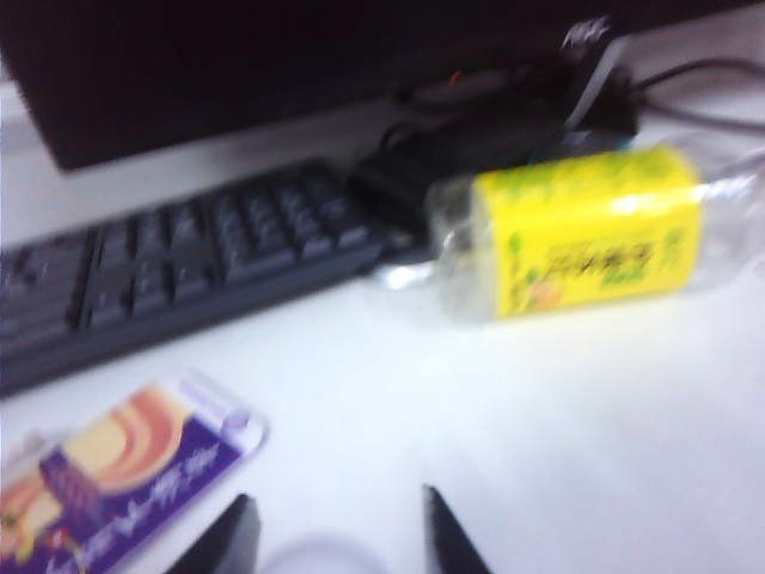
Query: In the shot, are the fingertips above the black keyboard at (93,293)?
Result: no
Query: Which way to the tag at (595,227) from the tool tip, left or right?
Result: right
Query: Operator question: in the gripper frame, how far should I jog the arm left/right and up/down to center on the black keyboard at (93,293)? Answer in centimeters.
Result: 14.1 centimeters left / 5.4 centimeters down
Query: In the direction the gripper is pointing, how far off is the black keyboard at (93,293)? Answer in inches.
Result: 6.7 inches
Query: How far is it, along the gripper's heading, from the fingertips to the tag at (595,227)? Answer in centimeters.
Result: 13.8 centimeters
